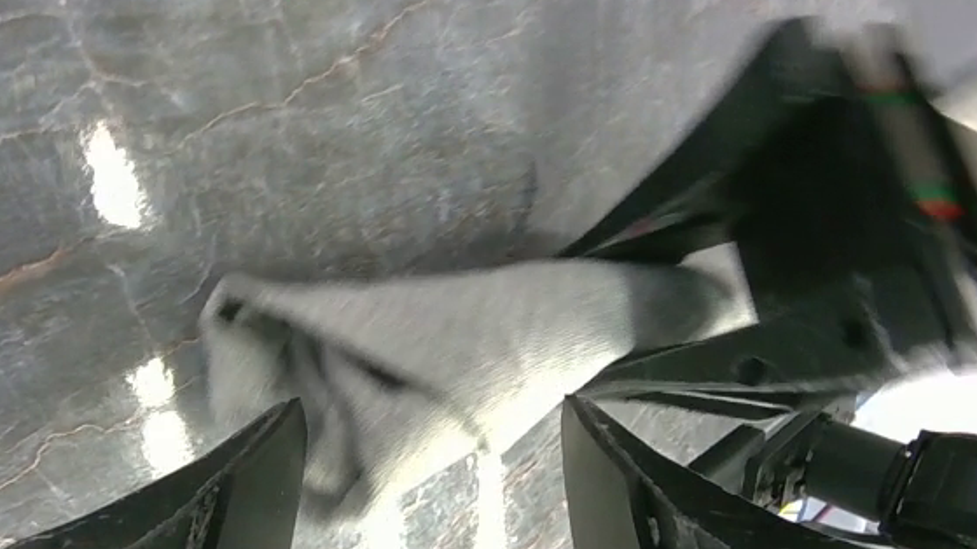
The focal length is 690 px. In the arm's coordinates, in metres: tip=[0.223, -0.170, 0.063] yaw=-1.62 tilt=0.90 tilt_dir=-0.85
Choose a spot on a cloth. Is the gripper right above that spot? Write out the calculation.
Cloth: at (416, 375)
Going straight down, the gripper lands at: (411, 405)
Gap right in the image ≈ 0.004 m
Gap up in the image ≈ 0.005 m
Image right, in the arm's axes = (cos(yaw), sin(yaw)) = (cos(-1.62), sin(-1.62)) = (-0.049, -0.999)
Image up, in the arm's axes = (-sin(yaw), cos(yaw)) = (0.999, -0.049)
Move = gap right × image right + gap up × image up = 0.004 × (-0.049, -0.999) + 0.005 × (0.999, -0.049) = (0.005, -0.004) m
New position = tip + move = (0.223, -0.170) + (0.005, -0.004) = (0.228, -0.174) m
Distance to move = √(0.005² + (-0.004)²) = 0.006 m
Lined up (within 0.02 m)? 0.006 < 0.02, so yes
